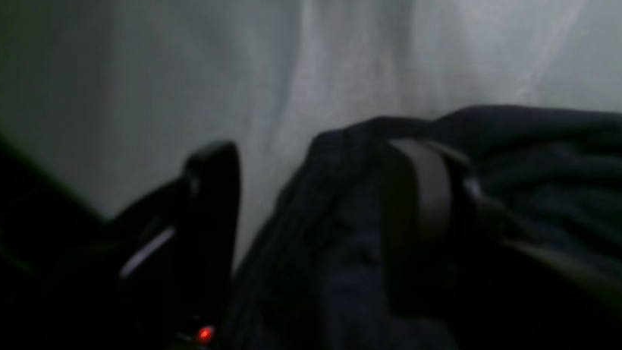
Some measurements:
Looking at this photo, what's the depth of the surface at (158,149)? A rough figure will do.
about 23cm
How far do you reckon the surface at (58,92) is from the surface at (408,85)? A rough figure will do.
about 21cm
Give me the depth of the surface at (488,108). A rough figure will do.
about 28cm
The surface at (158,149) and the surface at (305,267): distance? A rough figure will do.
about 11cm
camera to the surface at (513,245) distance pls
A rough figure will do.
about 7cm
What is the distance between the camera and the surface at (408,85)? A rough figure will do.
about 28cm
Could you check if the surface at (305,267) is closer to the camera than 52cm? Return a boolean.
true
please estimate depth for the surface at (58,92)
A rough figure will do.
about 22cm
